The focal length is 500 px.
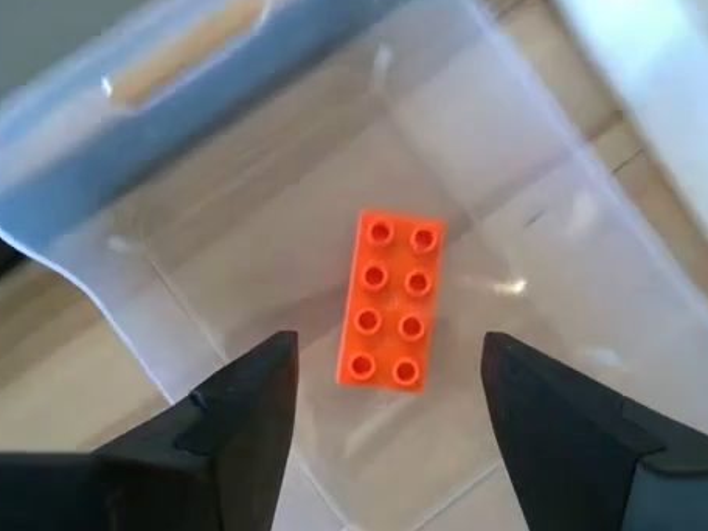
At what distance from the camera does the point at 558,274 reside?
0.209 meters

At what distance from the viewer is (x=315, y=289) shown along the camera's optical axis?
0.204 m

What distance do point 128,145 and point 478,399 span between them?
0.536 feet

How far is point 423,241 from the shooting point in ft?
0.601

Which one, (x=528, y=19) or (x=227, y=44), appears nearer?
(x=227, y=44)

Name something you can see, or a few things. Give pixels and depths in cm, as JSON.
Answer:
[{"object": "red-orange studded block", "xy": [387, 297], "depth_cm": 18.1}]

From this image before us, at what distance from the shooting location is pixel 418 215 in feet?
0.682

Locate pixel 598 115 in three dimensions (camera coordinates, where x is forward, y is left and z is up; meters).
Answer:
(0.215, -0.105, 0.064)

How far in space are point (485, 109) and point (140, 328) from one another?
0.168m

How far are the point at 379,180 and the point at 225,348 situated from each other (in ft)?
0.302

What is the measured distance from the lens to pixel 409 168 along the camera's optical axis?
209 mm

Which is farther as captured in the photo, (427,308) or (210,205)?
(210,205)

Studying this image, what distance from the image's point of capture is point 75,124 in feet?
0.462

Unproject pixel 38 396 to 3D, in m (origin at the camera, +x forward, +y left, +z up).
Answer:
(0.197, 0.125, -0.052)

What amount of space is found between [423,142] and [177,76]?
100 mm

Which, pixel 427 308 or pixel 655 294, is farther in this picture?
pixel 655 294

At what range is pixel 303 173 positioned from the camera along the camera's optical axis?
206 mm

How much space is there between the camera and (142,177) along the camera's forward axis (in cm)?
20.0
